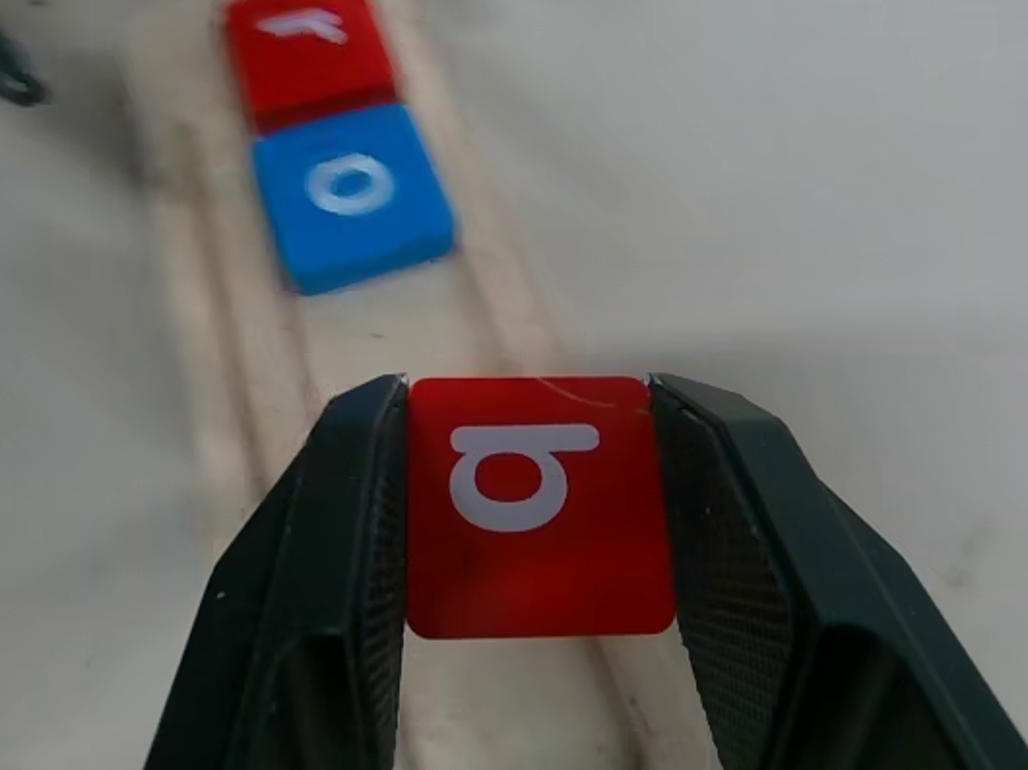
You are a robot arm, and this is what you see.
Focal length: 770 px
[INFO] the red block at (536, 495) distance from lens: 8.9 cm
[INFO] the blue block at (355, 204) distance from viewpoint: 13.3 cm
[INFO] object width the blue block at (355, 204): 3.0 cm
